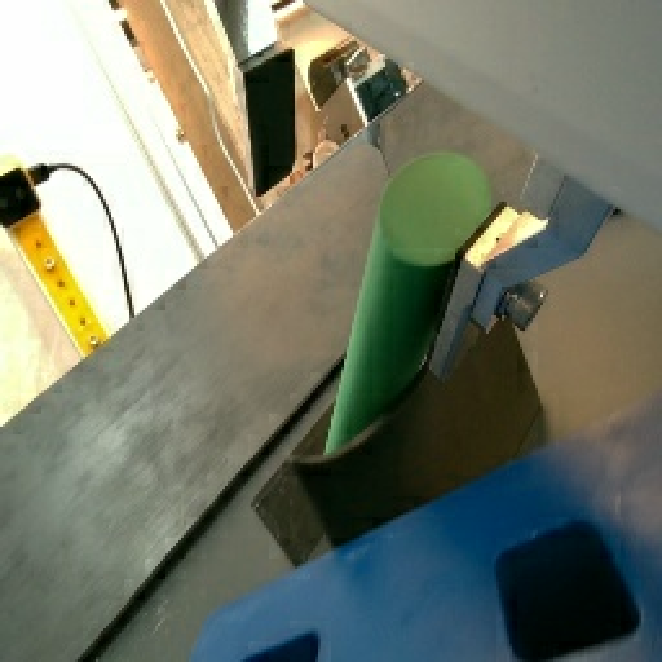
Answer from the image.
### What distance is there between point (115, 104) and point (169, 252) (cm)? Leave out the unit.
16.2

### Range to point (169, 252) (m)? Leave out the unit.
0.564

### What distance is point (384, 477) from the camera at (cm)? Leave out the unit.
15.2

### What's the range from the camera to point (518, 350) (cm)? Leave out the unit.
19.9

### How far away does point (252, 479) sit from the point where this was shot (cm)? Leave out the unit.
35.6

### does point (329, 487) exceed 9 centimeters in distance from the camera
Yep.

